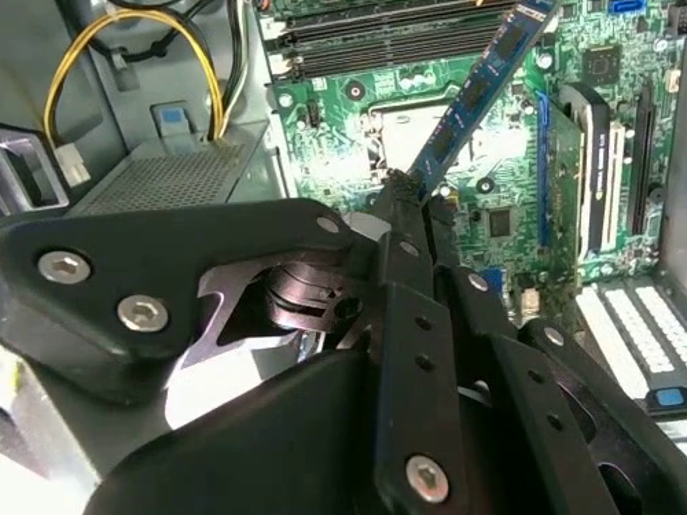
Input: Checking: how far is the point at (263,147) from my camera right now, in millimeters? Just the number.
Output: 329
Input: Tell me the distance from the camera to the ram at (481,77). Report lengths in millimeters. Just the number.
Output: 158
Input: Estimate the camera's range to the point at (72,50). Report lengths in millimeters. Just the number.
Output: 274
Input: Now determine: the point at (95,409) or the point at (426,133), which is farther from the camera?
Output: point at (426,133)
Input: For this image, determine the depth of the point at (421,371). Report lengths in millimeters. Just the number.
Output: 81
